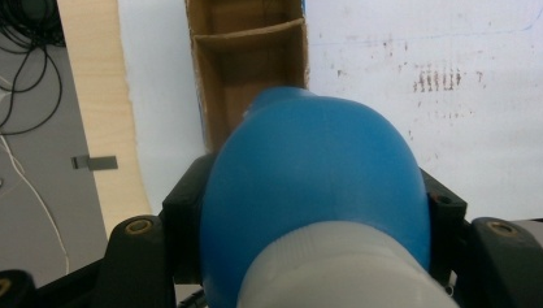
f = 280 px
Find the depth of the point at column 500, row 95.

446 mm

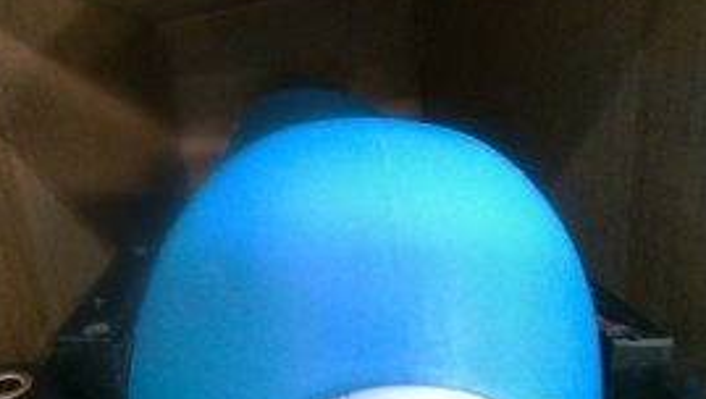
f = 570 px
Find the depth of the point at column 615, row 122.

99 mm

